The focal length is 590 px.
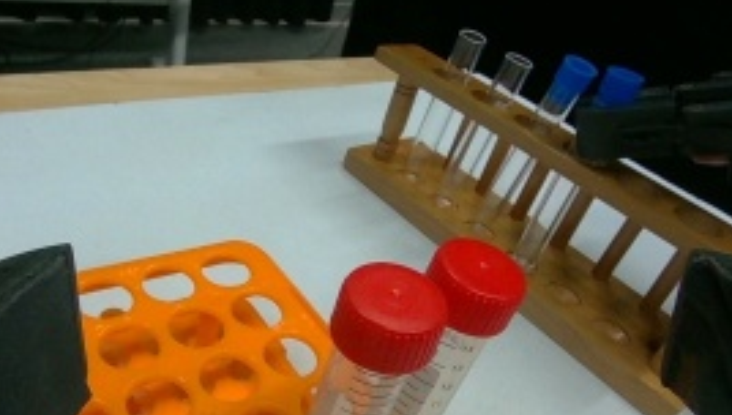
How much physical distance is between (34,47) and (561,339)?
1975mm

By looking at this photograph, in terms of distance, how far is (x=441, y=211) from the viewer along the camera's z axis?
1.191 ft

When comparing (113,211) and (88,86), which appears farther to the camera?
(88,86)

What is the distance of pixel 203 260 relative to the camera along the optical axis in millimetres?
215

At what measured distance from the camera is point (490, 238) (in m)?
0.355

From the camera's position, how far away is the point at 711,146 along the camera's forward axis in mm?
252

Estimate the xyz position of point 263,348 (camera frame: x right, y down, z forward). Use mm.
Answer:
(-34, 46, 189)

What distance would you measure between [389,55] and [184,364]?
24.2 cm

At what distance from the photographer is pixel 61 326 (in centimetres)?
7.5

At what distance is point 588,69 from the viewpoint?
296mm

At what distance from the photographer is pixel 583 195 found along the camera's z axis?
1.122 feet

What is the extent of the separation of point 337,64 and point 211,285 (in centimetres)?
46.4

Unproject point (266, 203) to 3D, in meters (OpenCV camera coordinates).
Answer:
(-0.059, -0.002, 0.347)

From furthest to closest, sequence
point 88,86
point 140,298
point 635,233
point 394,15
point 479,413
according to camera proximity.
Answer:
1. point 394,15
2. point 88,86
3. point 635,233
4. point 479,413
5. point 140,298

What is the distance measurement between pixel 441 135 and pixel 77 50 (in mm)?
1768

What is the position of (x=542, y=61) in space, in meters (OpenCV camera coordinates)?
(0.335, -0.279, 1.194)

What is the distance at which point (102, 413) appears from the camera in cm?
15.3

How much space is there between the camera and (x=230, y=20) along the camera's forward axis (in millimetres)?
2388

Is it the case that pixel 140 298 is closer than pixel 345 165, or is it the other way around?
pixel 140 298

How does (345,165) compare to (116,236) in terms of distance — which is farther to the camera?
(345,165)

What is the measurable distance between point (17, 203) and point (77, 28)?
201.0cm

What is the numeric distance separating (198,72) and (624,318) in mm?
393

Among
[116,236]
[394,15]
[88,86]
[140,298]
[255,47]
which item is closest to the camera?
[140,298]
